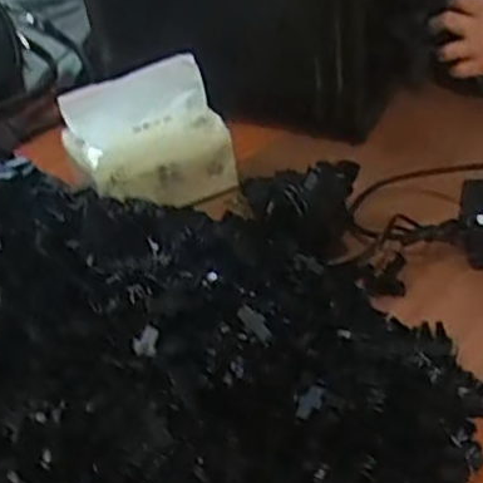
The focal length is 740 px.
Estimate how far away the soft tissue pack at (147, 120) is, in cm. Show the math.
Edge pixels: (77, 166), (221, 117)
Actual size ~ 14.0 cm
Size in pixels = sqrt((221 - 77)**2 + (166 - 117)**2) = 152 px
Depth = focal length * actual size / size in pixels = 740 * 14.0 / 152 = 68.2 cm
